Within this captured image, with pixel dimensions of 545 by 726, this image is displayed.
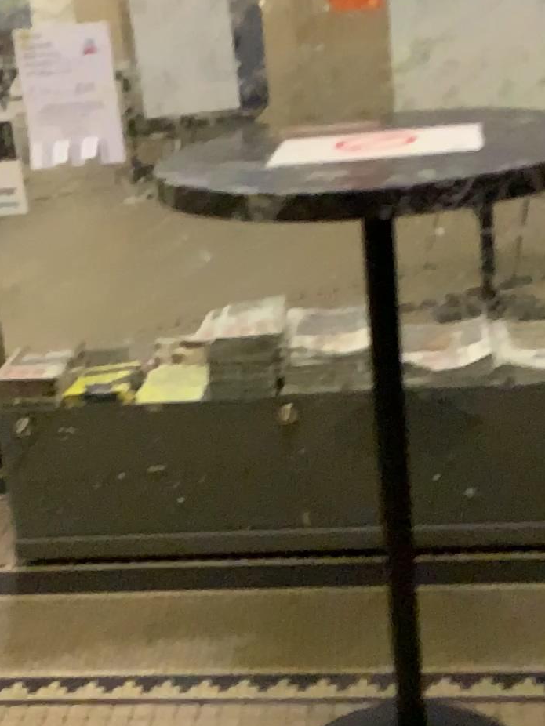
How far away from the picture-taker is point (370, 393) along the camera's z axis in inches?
90.7

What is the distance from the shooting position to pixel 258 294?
2.84m

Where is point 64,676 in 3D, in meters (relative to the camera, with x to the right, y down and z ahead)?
(-0.44, 0.66, 2.58)

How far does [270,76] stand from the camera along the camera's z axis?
2.66 meters

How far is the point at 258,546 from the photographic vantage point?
300cm

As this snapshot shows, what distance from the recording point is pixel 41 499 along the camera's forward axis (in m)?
3.03

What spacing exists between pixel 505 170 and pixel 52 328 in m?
1.49

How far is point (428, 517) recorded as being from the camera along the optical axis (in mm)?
2956

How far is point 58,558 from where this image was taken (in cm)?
304

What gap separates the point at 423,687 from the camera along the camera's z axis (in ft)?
7.95

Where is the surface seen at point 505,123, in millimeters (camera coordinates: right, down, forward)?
(348, -358, 1871)

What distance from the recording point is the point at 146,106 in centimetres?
269

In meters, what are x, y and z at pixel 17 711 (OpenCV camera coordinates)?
(-0.51, 0.70, 2.47)
